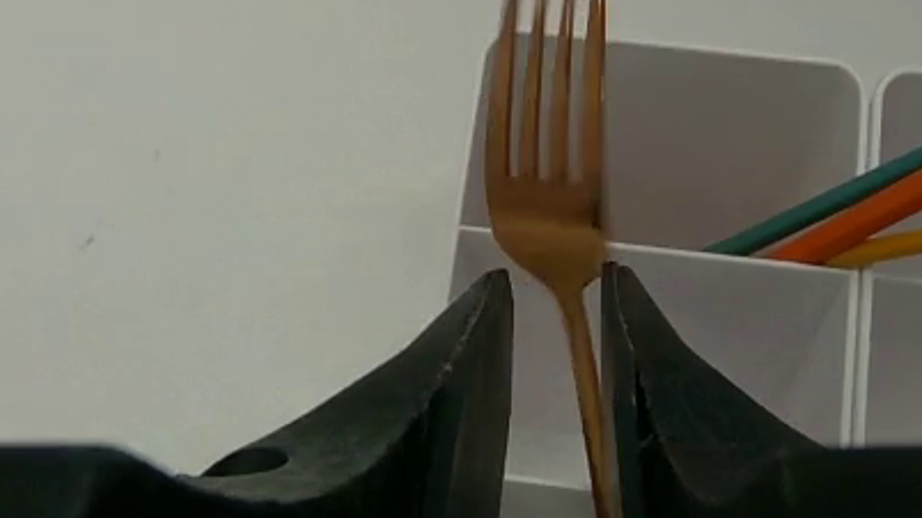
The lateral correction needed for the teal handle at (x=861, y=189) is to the right.
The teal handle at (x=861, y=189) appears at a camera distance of 20 centimetres.
